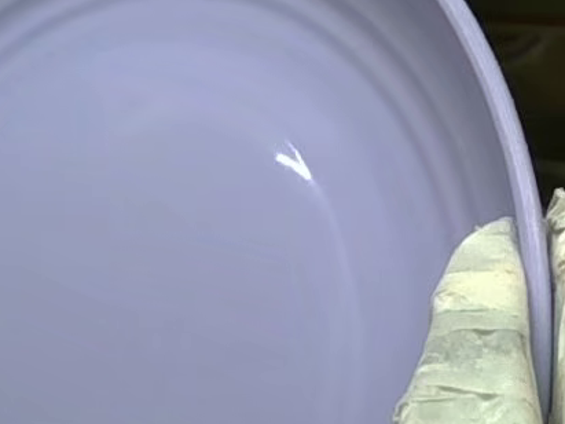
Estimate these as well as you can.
> How far are the dish at pixel (x=47, y=314) and pixel (x=564, y=277) from each other?
As the crow flies, the dish at pixel (x=47, y=314) to pixel (x=564, y=277) is 4.7 inches.
> So how far is pixel (x=120, y=64) from pixel (x=331, y=29)?
Pixel (x=331, y=29) lies at a distance from pixel (x=120, y=64) of about 1.9 inches.
> Give me the direct distance from pixel (x=311, y=322) to pixel (x=549, y=68).
A straight line from pixel (x=311, y=322) to pixel (x=549, y=68) would be 27.0 inches long.
> Work out how far pixel (x=123, y=218) is from the camera's viewpoint.
Seen from the camera, pixel (x=123, y=218) lies at a depth of 7.4 inches.
> From where the camera stands, is pixel (x=564, y=277) or pixel (x=120, y=64) closer?
Weighing pixel (x=564, y=277) against pixel (x=120, y=64) for camera distance, the nearer is pixel (x=564, y=277).
> Calculate the distance from pixel (x=123, y=218) to pixel (x=125, y=393).
In the real scene, pixel (x=123, y=218) and pixel (x=125, y=393) are separated by 1.4 inches, point to point.
